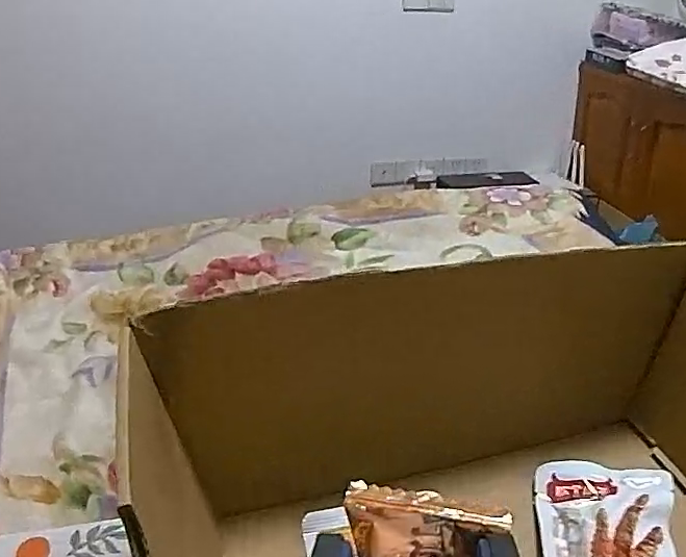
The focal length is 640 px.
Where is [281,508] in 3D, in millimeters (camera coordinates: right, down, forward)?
(-33, 117, 314)

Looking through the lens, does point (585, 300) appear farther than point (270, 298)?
Yes

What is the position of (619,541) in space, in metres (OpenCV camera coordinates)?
(0.130, 0.122, 0.262)

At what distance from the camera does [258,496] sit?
30.8 cm

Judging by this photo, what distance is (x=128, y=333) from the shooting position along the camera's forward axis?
9.67 inches

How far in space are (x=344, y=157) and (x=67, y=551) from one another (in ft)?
6.16

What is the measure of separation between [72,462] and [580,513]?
633 millimetres

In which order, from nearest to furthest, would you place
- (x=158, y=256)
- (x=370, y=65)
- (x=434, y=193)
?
(x=158, y=256) → (x=434, y=193) → (x=370, y=65)

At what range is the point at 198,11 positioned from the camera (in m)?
1.74

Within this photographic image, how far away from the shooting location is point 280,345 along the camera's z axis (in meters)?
0.28

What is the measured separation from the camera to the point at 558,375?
1.087 ft

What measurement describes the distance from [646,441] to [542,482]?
88mm

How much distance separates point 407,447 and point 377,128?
183.6cm

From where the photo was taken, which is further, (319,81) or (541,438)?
(319,81)

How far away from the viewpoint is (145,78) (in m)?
1.78

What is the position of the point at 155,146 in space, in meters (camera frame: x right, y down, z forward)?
(-0.577, -0.418, 1.890)

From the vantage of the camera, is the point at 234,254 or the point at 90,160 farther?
the point at 90,160

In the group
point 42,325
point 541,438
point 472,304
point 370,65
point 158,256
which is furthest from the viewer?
point 370,65

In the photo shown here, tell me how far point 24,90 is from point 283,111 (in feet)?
2.65

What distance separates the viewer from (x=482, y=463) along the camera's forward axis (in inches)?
13.30

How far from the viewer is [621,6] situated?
189.7 centimetres

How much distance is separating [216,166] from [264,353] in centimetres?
177.8

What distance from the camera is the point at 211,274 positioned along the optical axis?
1140 mm
